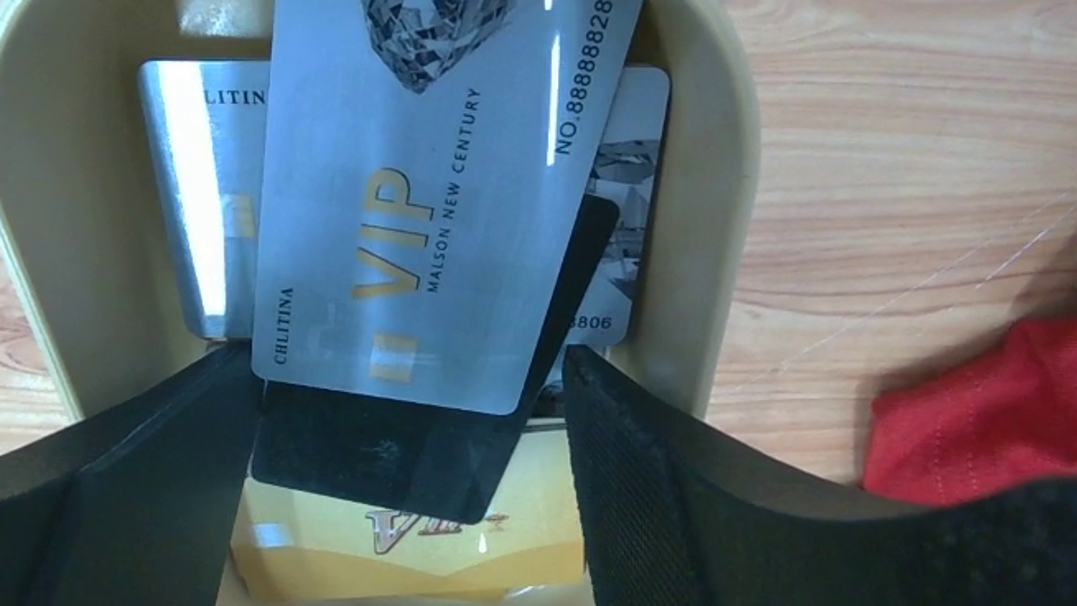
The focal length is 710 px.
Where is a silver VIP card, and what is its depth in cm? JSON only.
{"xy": [433, 152], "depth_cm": 10.5}
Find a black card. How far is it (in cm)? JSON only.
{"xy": [400, 448], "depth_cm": 13.6}
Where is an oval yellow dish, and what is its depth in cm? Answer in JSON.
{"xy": [22, 119], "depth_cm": 9.5}
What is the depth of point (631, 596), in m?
0.095
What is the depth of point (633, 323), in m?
0.126
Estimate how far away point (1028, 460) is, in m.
0.152
